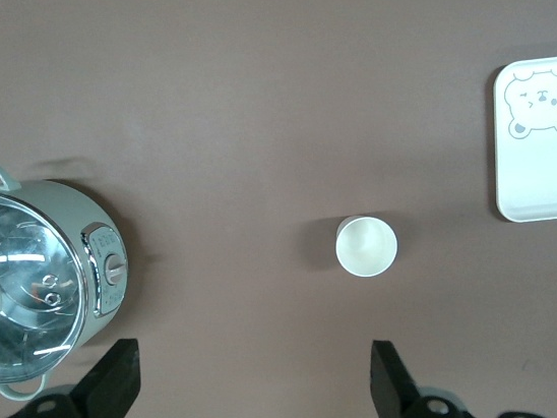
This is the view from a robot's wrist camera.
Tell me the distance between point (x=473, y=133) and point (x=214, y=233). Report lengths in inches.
15.7 in

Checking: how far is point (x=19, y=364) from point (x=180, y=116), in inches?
15.3 in

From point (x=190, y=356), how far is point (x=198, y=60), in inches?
17.7 in

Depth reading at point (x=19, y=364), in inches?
19.6 in

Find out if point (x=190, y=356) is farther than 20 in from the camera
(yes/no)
yes

